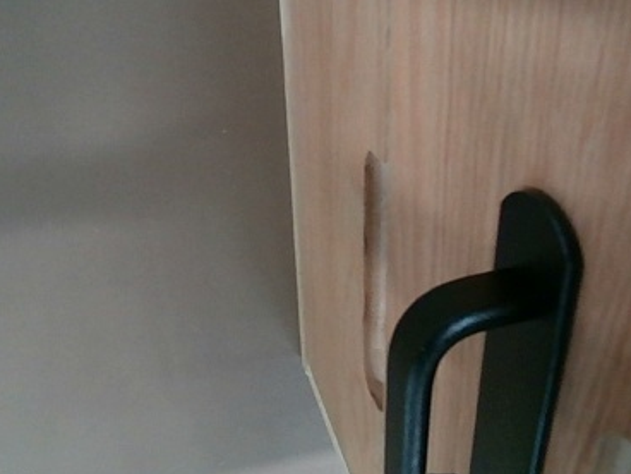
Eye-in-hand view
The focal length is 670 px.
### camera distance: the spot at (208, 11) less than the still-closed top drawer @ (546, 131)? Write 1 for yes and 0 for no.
0

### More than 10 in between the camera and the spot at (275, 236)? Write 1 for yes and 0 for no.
1

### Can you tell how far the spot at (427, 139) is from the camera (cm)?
20.5 cm

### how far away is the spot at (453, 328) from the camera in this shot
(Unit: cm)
14.8 cm

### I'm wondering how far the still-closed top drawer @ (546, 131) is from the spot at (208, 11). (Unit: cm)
25.8 cm

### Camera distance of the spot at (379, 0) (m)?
0.223 m

